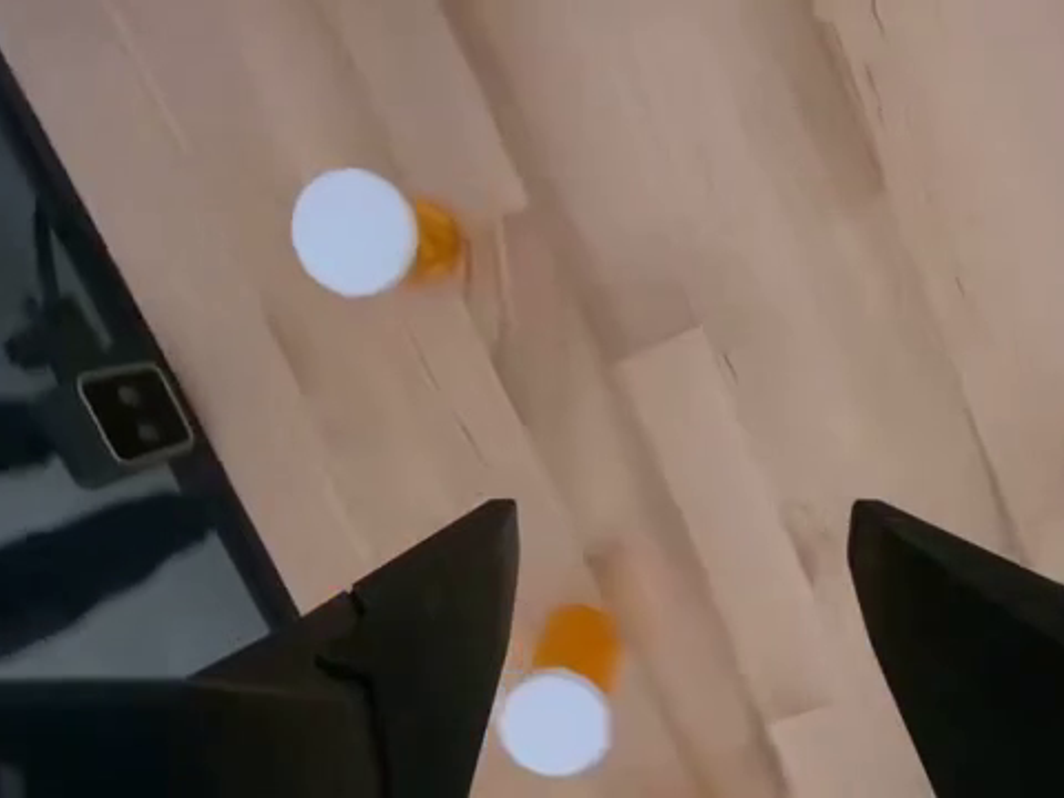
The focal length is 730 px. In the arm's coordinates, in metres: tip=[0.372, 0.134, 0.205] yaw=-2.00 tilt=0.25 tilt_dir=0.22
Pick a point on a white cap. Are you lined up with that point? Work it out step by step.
White cap: at (355, 222)
Where the gripper would land: (720, 366)
Error right in the picture ≈ -0.129 m
Error up in the picture ≈ 0.056 m
Picture right, in the arm's axes = (cos(yaw), sin(yaw)) = (cos(-2.00), sin(-2.00)) = (-0.416, -0.909)
Picture up, in the arm's axes = (-sin(yaw), cos(yaw)) = (0.909, -0.416)
Move = error right * picture right + error up * picture up = -0.129 * (-0.416, -0.909) + 0.056 * (0.909, -0.416) = (0.105, 0.094) m
Target = tip + move = (0.372, 0.134) + (0.105, 0.094) = (0.477, 0.228) m
Distance to move = sqrt(0.105^2 + 0.094^2) = 0.141 m
Lined up (within 0.02 m)? 0.141 >= 0.02, so no
